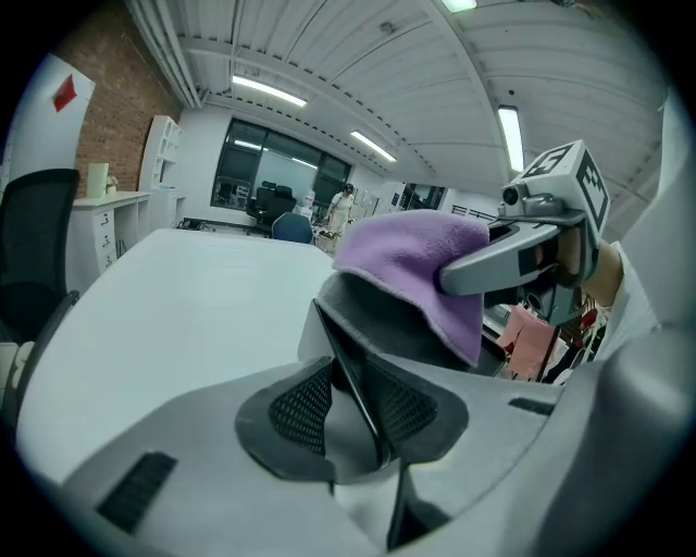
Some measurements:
[request] What distance separates the spot at pixel (480, 163) from the cloth at (419, 265)? Reply in plain English.
[reply] Best guess: 13.0 feet.
[request] Give me the depth of the cloth at (419, 265). Reply in plain English.
[reply] About 0.4 feet from the camera.
[request] Is the spot at pixel (444, 283) more in the foreground than the spot at pixel (330, 159)? Reply YES or NO.
[reply] YES
[request] Looking at this photo, what's the depth of the spot at pixel (315, 289)? Reply in plain English.
[reply] About 1.3 feet.
[request] How far off is the spot at pixel (431, 137) from whoever took this picture? Reply in plain English.
[reply] 7.7 feet or so.
[request] Next, the distance between the spot at pixel (431, 137) and the spot at pixel (315, 289). Reply in plain English.
[reply] It comes to 12.0 feet.
[request] I want to know how far the spot at pixel (444, 283) is from the spot at pixel (323, 147). Reply in plain English.
[reply] Roughly 17.3 feet in a straight line.
[request] Which is the closer of the two, the spot at pixel (480, 163) or the spot at pixel (297, 150)? Reply in plain English.
[reply] The spot at pixel (480, 163) is closest.
